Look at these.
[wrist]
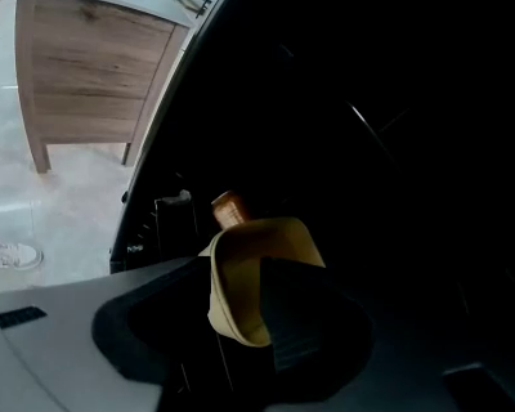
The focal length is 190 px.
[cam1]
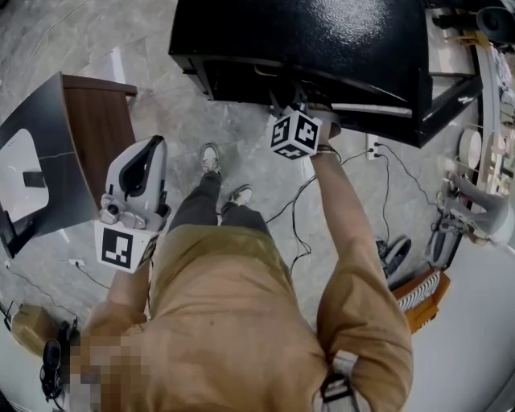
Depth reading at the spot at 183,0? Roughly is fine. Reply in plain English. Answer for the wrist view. The camera sees the spot at 183,0 at a depth of 3073 mm.
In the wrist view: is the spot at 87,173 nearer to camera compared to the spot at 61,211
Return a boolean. false
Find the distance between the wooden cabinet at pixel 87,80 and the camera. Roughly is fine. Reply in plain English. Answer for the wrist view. The range from the camera to the wooden cabinet at pixel 87,80 is 370 mm.
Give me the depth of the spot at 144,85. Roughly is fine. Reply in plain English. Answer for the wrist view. The camera sees the spot at 144,85 at a depth of 514 mm.
